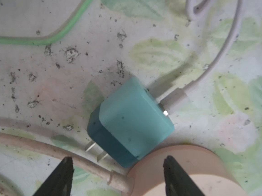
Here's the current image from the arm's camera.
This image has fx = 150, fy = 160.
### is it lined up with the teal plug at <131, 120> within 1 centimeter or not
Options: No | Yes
No

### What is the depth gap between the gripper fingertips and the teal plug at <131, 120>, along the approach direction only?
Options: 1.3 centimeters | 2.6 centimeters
1.3 centimeters

